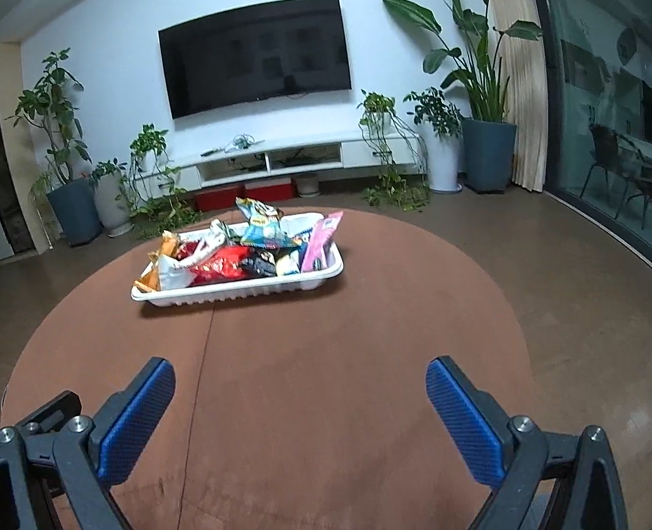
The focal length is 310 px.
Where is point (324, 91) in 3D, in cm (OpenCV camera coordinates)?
(1.6, -137.4, 214.4)

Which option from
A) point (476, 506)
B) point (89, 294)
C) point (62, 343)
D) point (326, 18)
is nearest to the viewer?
point (476, 506)

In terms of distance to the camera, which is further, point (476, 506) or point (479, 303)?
point (479, 303)

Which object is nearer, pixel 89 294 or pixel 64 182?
pixel 89 294

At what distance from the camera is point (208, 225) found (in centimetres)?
62.8

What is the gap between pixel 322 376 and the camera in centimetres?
27.8

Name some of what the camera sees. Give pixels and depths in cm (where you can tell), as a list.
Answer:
- dark TV (254, 53): 193.1 cm
- white wall (108, 76): 178.4 cm
- low white console (293, 160): 227.5 cm
- brown floor (572, 275)
- beige curtain (518, 90): 186.4 cm

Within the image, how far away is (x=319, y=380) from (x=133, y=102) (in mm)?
2784

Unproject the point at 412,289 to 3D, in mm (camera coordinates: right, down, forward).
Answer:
(114, 31, 386)

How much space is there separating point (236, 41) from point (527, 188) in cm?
270.4

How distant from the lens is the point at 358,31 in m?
1.89

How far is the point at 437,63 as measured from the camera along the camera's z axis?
5.102ft

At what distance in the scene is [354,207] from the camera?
81.29 inches

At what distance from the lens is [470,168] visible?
2.16 m

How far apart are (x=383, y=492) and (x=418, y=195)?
6.806 feet

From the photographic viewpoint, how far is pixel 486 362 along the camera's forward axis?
26.6cm

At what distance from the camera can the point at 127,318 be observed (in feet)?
1.22

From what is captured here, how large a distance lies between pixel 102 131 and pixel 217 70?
1181 mm
